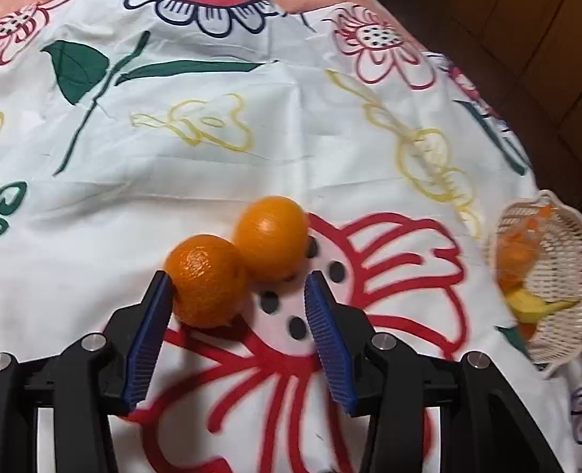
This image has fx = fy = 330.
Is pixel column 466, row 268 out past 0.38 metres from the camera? Nope
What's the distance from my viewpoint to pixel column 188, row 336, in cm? 14.0
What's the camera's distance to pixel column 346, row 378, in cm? 7.6
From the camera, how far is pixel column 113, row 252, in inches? 5.7
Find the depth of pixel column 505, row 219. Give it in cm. 27.9
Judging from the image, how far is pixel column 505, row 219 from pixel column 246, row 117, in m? 0.263
